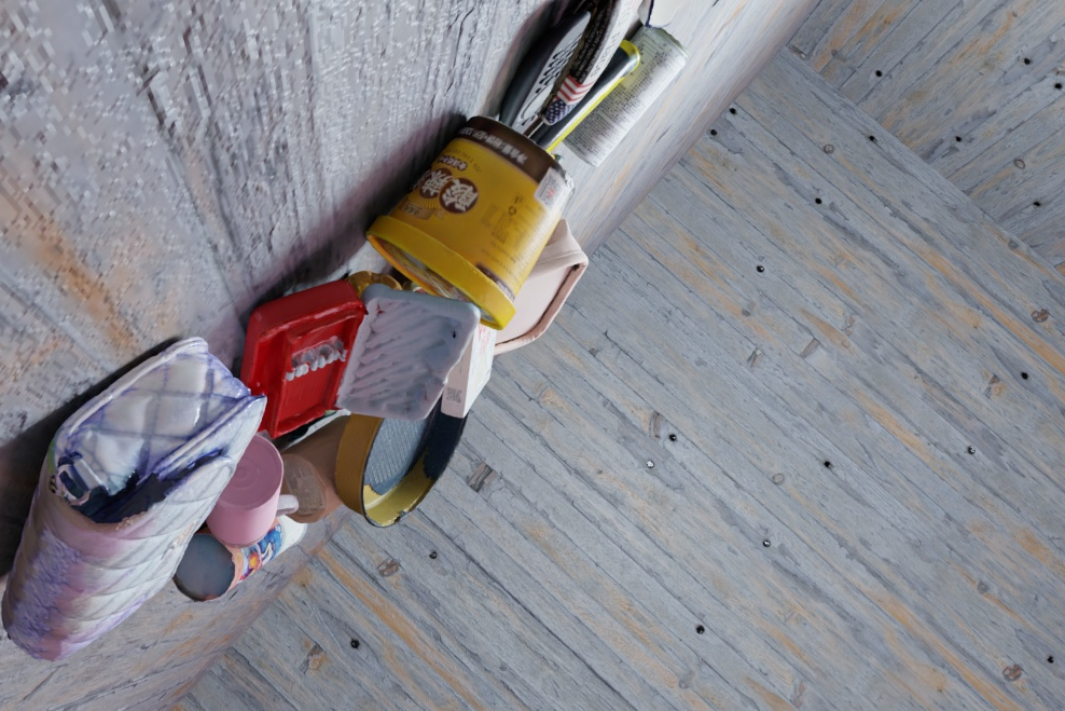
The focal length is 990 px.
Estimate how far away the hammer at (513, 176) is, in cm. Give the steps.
Edge pixels: (628, 41), (485, 318)
Physical size across the line of sight ≈ 28.6 cm
Size in pixels = √((628 − 485)² + (318 − 41)²) = 312 px
Depth = focal length × physical size ÷ size in pixels = 990 × 28.6 ÷ 312 = 90.8 cm
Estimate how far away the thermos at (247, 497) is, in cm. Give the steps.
Edge pixels: (277, 450), (224, 544)
Physical size across the line of sight ≈ 9.6 cm
Size in pixels = √((277 − 224)² + (544 − 450)²) = 108 px
Depth = focal length × physical size ÷ size in pixels = 990 × 9.6 ÷ 108 = 88.0 cm
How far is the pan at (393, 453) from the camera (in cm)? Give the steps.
Edge pixels: (341, 438), (462, 438)
Physical size across the line of sight ≈ 11.7 cm
Size in pixels = 462 − 341 = 121 px
Depth = focal length × physical size ÷ size in pixels = 990 × 11.7 ÷ 121 = 95.7 cm
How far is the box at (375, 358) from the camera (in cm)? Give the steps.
Edge pixels: (240, 365), (471, 336)
Physical size across the line of sight ≈ 16.8 cm
Size in pixels = √((471 − 240)² + (365 − 336)²) = 233 px
Depth = focal length × physical size ÷ size in pixels = 990 × 16.8 ÷ 233 = 71.4 cm
